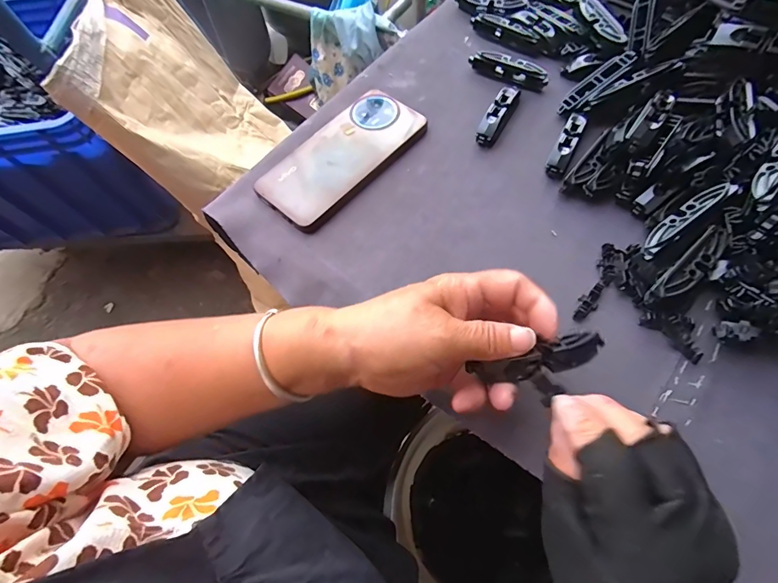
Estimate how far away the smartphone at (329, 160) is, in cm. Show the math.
Edge pixels: (279, 211), (401, 102)
True size parallel to the image plane ≈ 15.4 cm
Apparent size = √((401 - 279)² + (211 - 102)²) = 164 px
Focal length ≈ 410 px
Depth = focal length × true size / apparent size = 410 × 15.4 / 164 = 38.5 cm
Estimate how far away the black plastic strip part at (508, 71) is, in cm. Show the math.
Edge pixels: (469, 57), (548, 82)
True size parallel to the image plane ≈ 8.5 cm
Apparent size = √((548 - 469)² + (82 - 57)²) = 83 px
Depth = focal length × true size / apparent size = 410 × 8.5 / 83 = 42.0 cm
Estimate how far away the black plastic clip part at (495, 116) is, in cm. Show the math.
Edge pixels: (514, 87), (479, 145)
True size parallel to the image plane ≈ 6.5 cm
Apparent size = √((514 - 479)² + (145 - 87)²) = 68 px
Depth = focal length × true size / apparent size = 410 × 6.5 / 68 = 39.2 cm
